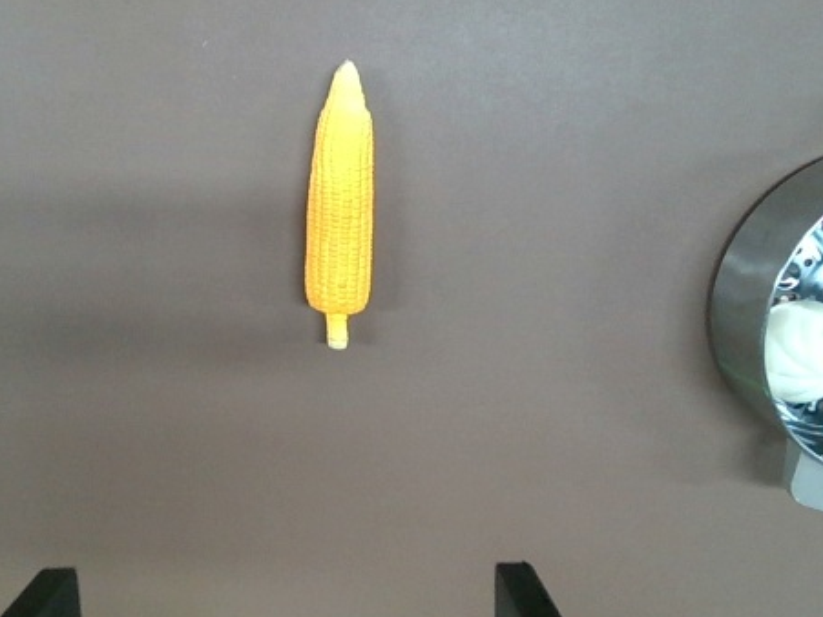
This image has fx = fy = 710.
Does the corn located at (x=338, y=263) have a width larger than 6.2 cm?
No
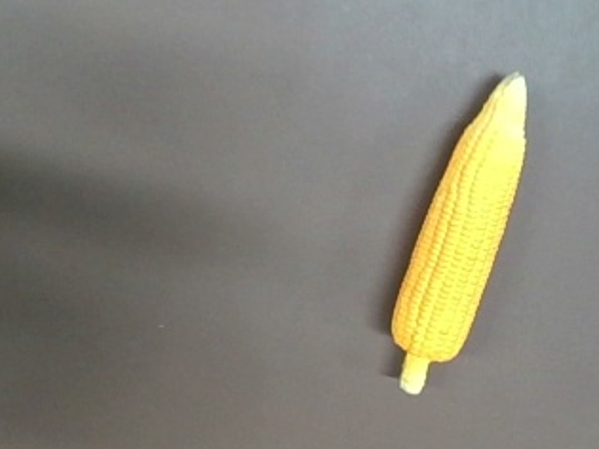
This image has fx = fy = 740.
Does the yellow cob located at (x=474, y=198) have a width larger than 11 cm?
No
